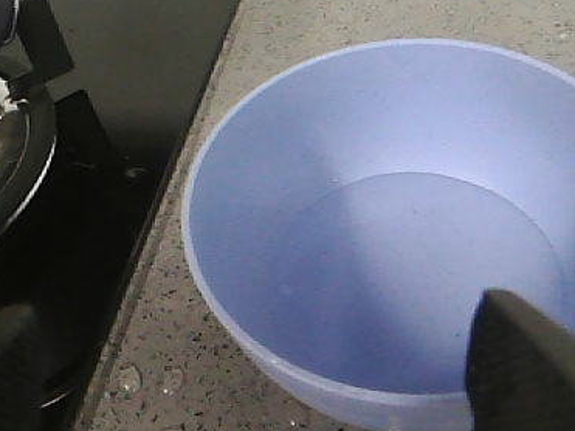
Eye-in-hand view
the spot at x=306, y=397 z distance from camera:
22.3 centimeters
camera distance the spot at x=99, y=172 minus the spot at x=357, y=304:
6.5 centimeters
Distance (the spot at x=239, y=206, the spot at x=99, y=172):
10.7 centimeters
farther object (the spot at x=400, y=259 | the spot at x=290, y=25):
The spot at x=290, y=25
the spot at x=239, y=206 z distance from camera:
28.4 centimeters
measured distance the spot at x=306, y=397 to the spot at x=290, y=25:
25.7 centimeters
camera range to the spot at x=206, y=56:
40.7 centimeters
